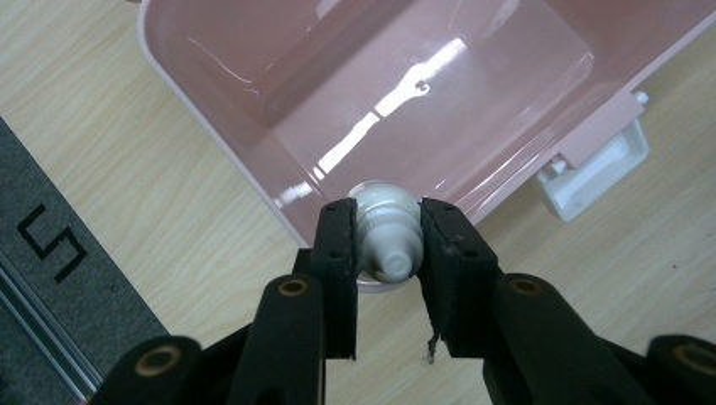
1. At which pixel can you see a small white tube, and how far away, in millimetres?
(384, 203), 97 mm
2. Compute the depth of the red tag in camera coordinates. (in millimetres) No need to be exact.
The camera can't see the red tag from here.
